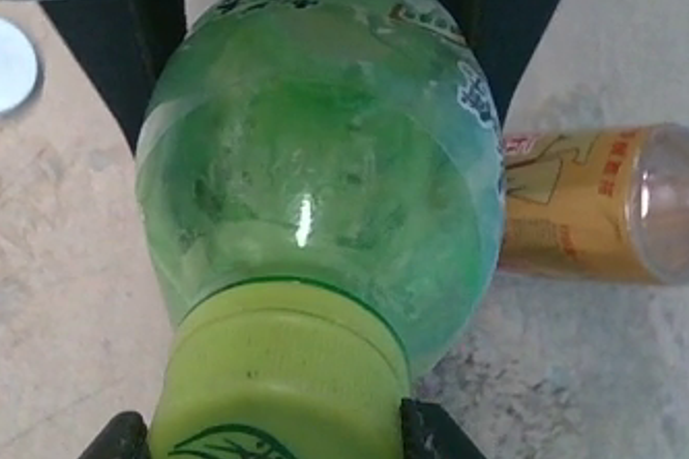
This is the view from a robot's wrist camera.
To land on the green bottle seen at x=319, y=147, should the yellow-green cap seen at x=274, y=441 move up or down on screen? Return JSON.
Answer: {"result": "up"}
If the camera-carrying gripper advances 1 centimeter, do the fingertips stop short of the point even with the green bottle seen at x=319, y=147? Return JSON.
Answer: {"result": true}
